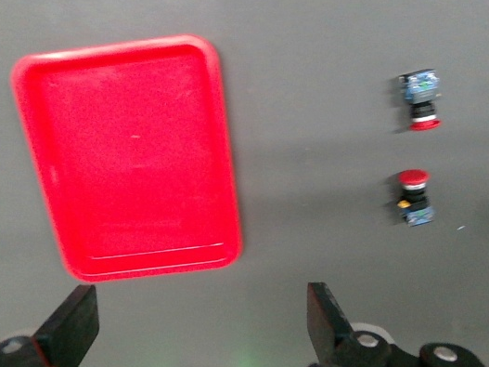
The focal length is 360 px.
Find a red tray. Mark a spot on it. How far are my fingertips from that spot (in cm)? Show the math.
Where the fingertips would meet: pixel (203, 307), depth ~ 16.4 cm
Red tray: pixel (123, 120), depth ~ 50.0 cm
Forward = object depth - fingertip depth = 50.0 - 16.4 = 33.6 cm
Right of the fingertips ~ -13.3 cm
Down from the fingertips ~ -13.3 cm
Total distance = sqrt(forward**2 + right**2 + down**2) = sqrt(33.6**2 + (-13.3)**2 + (-13.3)**2) = 38.5 cm
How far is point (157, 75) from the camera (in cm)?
48.3
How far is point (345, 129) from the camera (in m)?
0.51
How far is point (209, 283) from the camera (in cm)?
58.3
